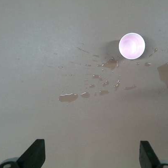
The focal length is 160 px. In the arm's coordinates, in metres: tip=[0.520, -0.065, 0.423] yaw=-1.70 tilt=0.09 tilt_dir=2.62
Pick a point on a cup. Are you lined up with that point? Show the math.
Cup: pixel (131, 45)
Spot straight below the gripper: (103, 86)
Gap right in the picture ≈ 0.090 m
Gap up in the picture ≈ 0.136 m
Picture right, in the arm's axes = (cos(yaw), sin(yaw)) = (cos(-1.70), sin(-1.70)) = (-0.129, -0.992)
Picture up, in the arm's axes = (-sin(yaw), cos(yaw)) = (0.992, -0.129)
Move = gap right · picture right + gap up · picture up = 0.090 · (-0.129, -0.992) + 0.136 · (0.992, -0.129) = (0.123, -0.107) m
Goal = tip + move = (0.520, -0.065) + (0.123, -0.107) = (0.643, -0.172) m
Distance to move = √(0.123² + (-0.107)²) = 0.163 m
Lined up (within 0.02 m)? 0.163 ≥ 0.02, so no
